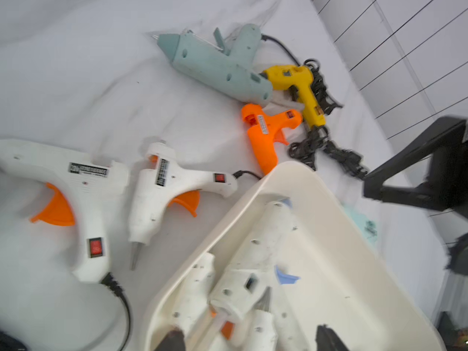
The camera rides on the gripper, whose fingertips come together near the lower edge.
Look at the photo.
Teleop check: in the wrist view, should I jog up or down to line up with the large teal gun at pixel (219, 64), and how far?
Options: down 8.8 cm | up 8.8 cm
up 8.8 cm
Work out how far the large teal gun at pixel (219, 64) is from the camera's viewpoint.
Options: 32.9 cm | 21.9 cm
32.9 cm
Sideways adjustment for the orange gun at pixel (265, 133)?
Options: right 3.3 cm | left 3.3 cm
right 3.3 cm
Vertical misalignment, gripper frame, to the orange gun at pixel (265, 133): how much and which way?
up 0.6 cm
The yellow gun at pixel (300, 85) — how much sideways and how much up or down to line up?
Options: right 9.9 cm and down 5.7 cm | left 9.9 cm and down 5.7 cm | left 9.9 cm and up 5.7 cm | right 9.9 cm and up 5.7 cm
right 9.9 cm and up 5.7 cm
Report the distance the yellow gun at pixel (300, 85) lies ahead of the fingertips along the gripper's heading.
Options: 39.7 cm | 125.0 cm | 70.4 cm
39.7 cm
